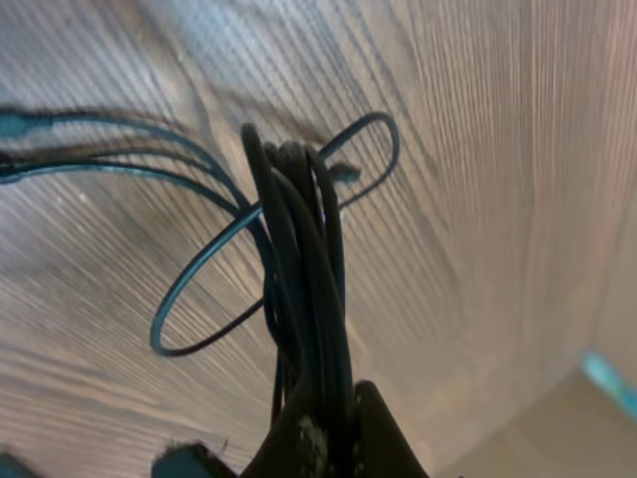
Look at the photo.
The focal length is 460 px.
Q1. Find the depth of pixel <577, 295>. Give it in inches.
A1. 26.0 in

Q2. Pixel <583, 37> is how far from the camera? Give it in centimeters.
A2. 33.7 cm

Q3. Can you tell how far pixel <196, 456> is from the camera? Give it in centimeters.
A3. 16.3 cm

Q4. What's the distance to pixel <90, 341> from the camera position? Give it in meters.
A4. 0.301 m

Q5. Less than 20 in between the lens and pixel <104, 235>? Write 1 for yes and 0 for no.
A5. 1

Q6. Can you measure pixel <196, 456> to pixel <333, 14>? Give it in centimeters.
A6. 21.8 cm

